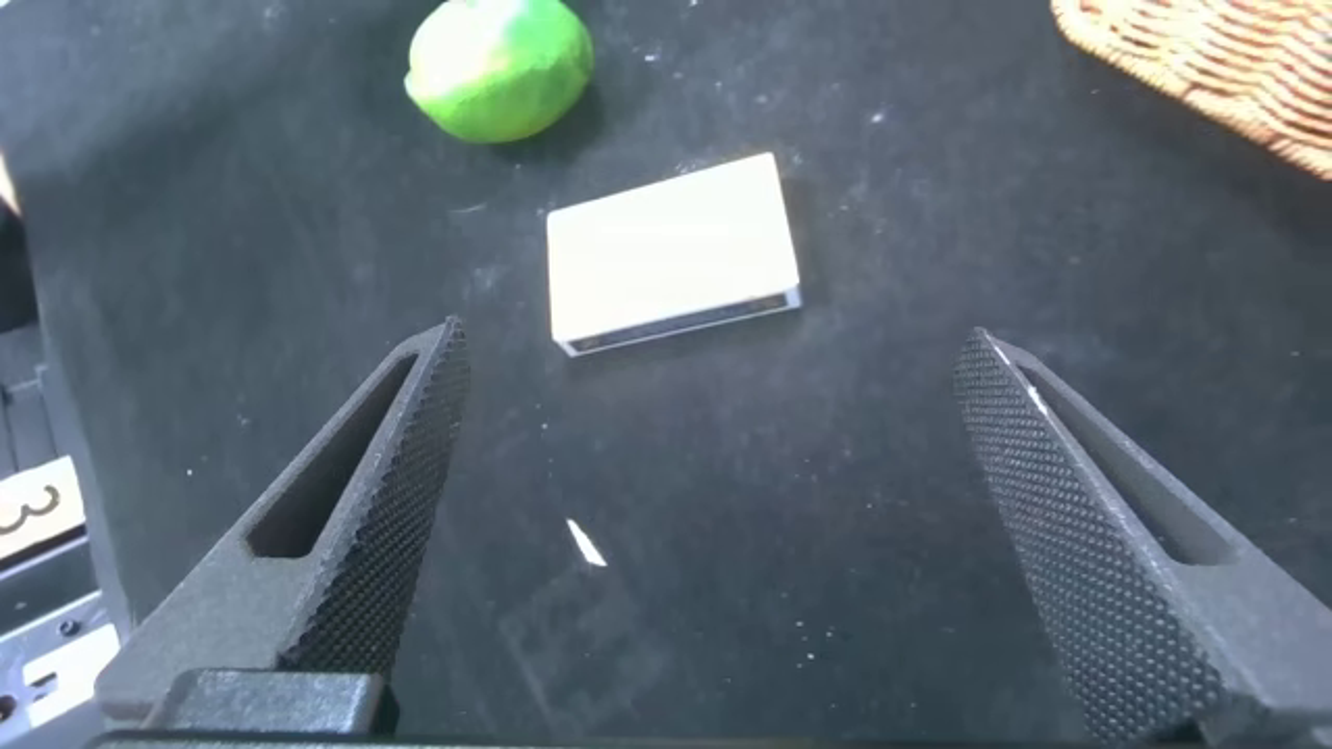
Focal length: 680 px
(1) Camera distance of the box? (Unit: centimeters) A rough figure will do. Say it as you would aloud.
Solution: twenty-seven centimetres
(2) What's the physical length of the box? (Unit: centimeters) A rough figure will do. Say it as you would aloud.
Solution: ten centimetres
